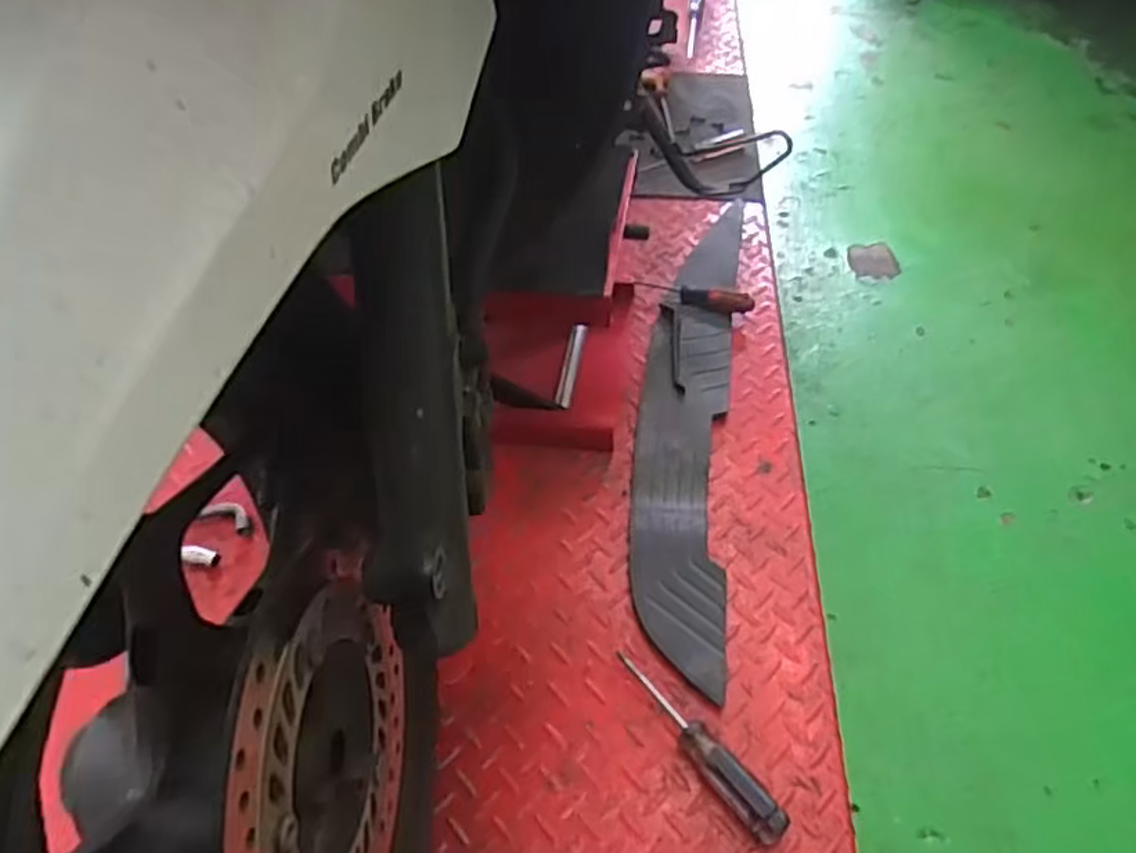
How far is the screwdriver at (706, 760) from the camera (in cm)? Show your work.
Edge pixels: (617, 654), (782, 838)
Real span parallel to the image plane: about 19.4 cm
Span in pixels = sqrt((782 - 617)^2 + (838 - 654)^2) = 247 px
Focal length: about 820 px
Depth = focal length * real span / span in pixels = 820 * 19.4 / 247 = 64.4 cm
